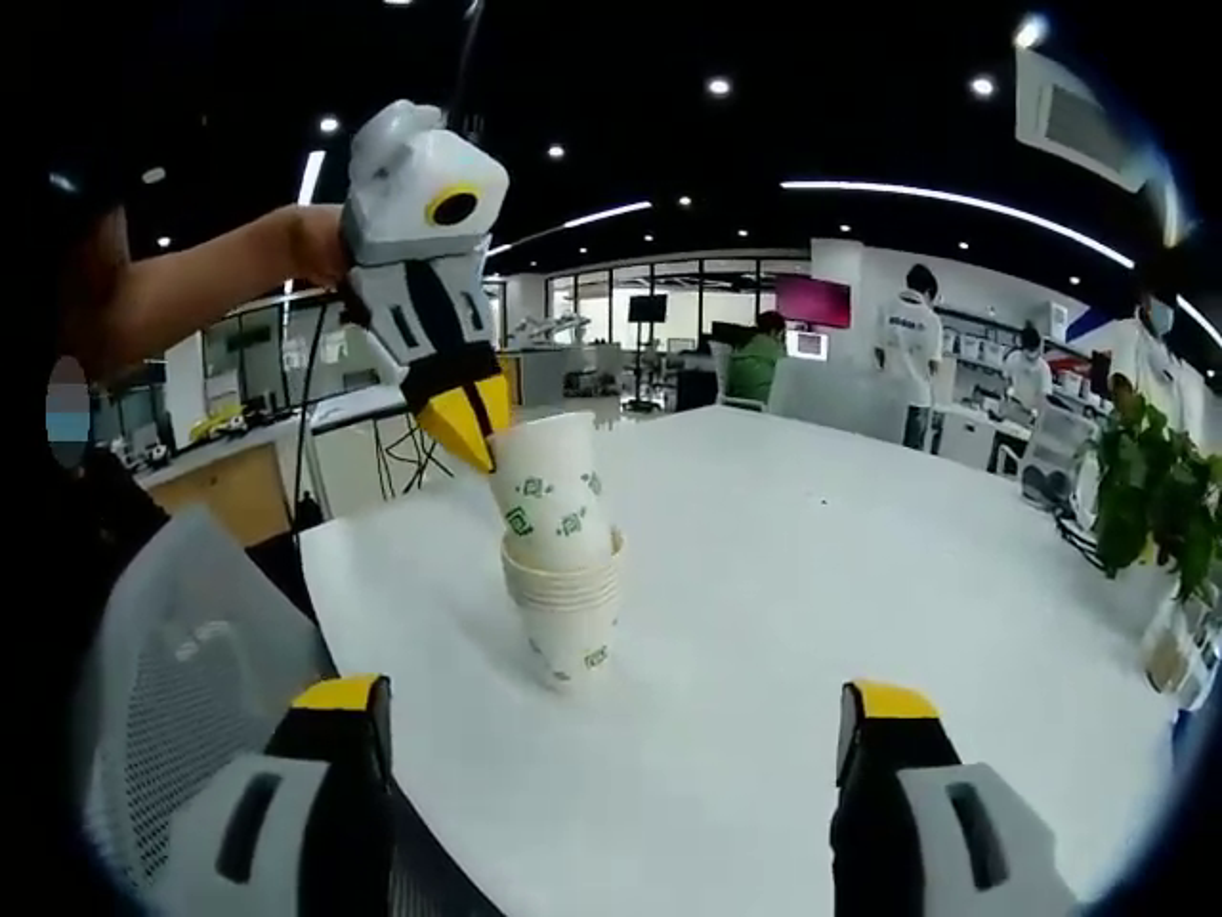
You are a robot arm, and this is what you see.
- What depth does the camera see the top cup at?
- 203 mm
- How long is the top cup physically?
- 80 mm
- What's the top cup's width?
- 55 mm
